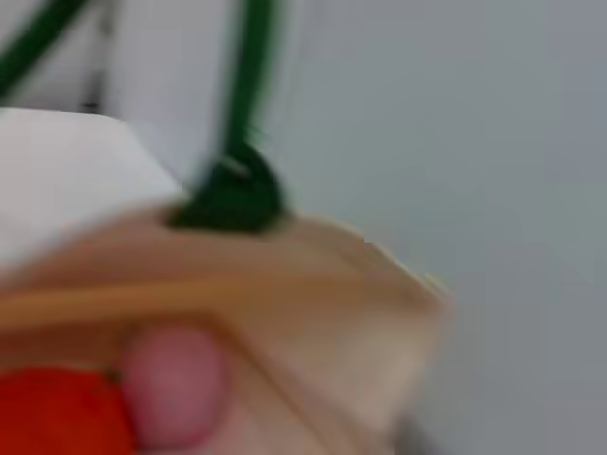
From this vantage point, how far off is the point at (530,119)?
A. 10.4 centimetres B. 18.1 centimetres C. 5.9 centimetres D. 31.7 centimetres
D
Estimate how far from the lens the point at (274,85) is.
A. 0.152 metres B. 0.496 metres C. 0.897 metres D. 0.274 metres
B
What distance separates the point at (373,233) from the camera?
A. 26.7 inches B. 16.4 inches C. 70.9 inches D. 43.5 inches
B
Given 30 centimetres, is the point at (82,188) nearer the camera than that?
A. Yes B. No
B
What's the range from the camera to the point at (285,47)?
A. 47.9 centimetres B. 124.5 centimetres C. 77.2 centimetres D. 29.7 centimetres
A
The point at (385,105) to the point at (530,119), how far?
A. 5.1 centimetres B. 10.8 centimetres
B
